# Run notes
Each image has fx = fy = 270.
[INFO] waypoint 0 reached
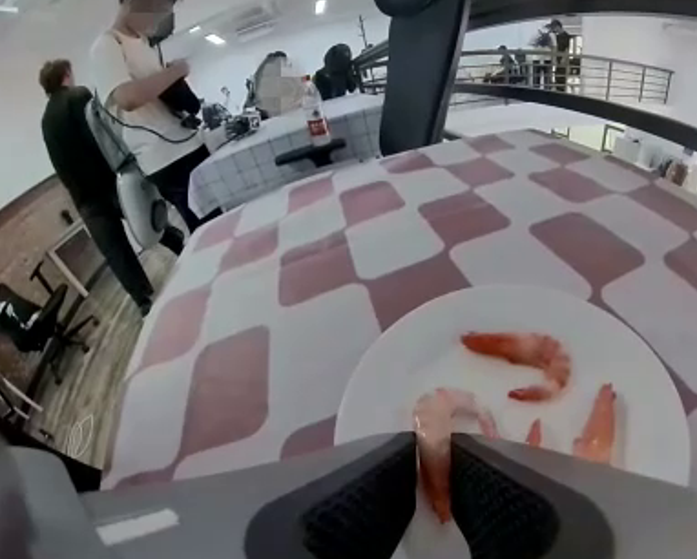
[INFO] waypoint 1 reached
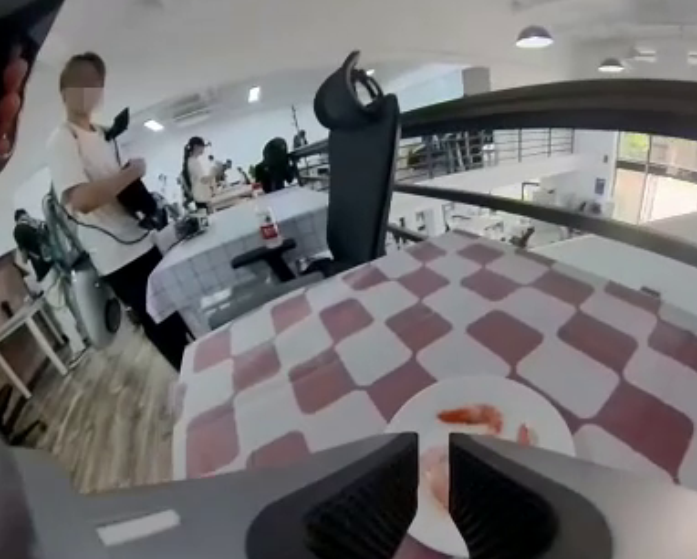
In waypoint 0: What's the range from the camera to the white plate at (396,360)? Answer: around 0.132 meters
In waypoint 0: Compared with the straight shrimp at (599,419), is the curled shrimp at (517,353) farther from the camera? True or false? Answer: true
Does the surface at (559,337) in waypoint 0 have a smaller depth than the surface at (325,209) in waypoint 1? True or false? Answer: true
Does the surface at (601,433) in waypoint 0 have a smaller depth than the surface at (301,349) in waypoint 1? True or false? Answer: true
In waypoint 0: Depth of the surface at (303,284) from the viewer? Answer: around 0.223 meters
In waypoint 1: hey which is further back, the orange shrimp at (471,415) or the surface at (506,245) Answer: the surface at (506,245)
